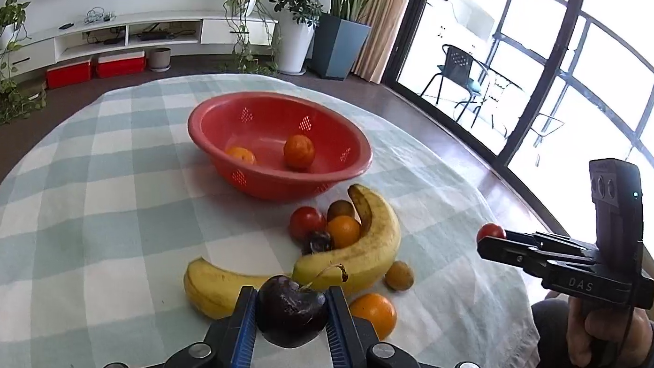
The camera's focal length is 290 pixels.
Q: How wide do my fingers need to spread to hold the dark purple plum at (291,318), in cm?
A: 2.8 cm.
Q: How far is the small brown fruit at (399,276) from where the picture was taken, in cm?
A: 24.1 cm.
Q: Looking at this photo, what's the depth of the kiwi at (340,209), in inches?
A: 10.2 in.
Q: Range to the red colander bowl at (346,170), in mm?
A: 251 mm.
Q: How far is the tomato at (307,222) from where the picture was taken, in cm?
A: 25.2 cm.
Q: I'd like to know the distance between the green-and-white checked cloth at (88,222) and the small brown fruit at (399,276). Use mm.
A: 286 mm.
